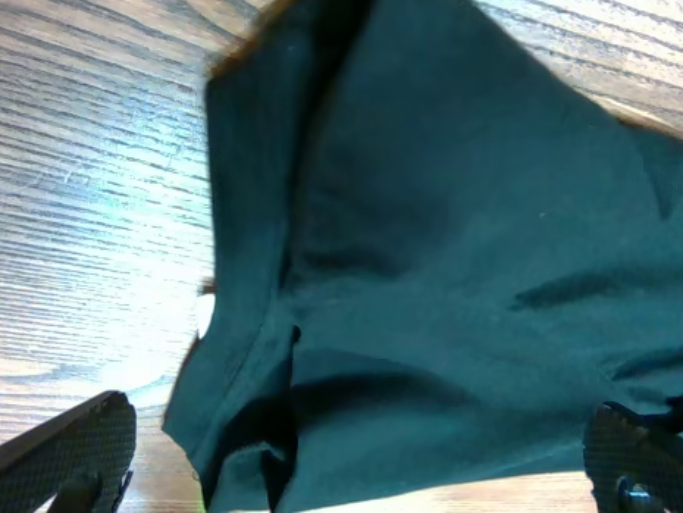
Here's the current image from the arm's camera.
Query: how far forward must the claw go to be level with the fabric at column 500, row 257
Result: 0.076 m
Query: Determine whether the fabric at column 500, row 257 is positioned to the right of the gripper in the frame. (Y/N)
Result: Y
